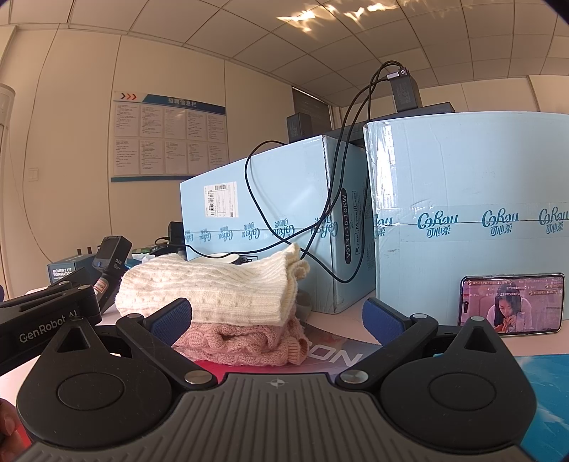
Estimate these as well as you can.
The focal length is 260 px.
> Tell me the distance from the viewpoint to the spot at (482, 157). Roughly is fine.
Roughly 24 cm.
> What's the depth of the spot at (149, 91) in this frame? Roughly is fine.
Roughly 189 cm from the viewpoint.
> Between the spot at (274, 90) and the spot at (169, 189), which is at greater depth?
The spot at (274, 90), it's more distant.
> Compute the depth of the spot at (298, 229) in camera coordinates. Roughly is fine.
It's 43 cm away.
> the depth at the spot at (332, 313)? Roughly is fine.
Its depth is about 41 cm.
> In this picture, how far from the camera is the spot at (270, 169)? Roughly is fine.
The depth is 46 cm.
